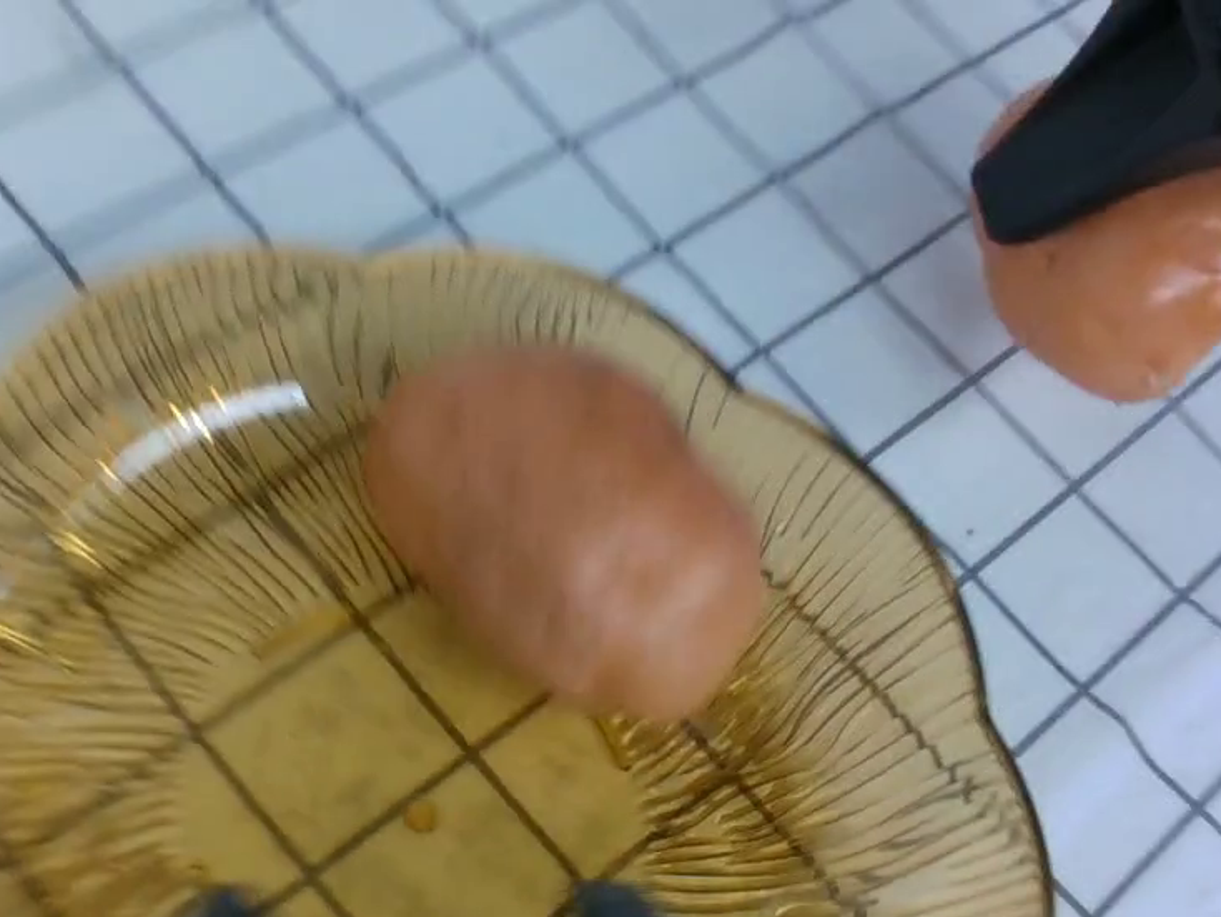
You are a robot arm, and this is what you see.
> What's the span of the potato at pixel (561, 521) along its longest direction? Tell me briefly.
In real life, the potato at pixel (561, 521) is about 9.3 cm long.
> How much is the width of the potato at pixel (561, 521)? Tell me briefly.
To grasp the potato at pixel (561, 521), the gripper must open about 6.2 cm.
